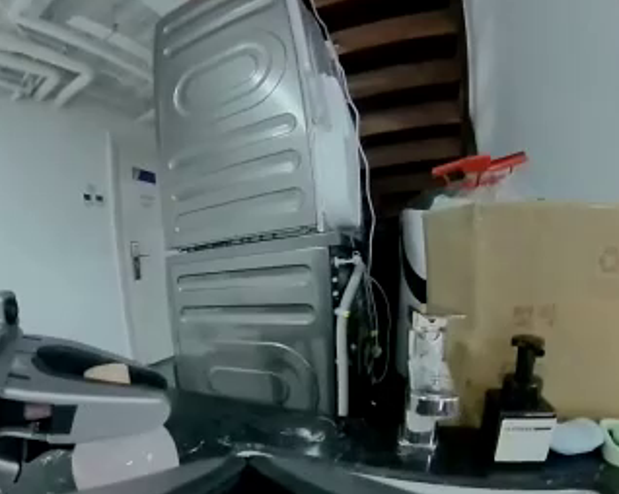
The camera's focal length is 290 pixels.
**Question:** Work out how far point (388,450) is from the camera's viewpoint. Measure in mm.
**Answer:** Maybe 304 mm.

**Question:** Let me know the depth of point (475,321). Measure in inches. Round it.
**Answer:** Point (475,321) sits about 13 in away.

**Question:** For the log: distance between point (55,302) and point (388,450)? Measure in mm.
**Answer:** It's about 2182 mm.

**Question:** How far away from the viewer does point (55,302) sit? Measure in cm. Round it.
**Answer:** It's 151 cm away.

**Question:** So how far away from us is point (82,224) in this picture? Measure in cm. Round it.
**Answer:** Approximately 182 cm.

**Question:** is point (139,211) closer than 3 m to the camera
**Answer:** Yes

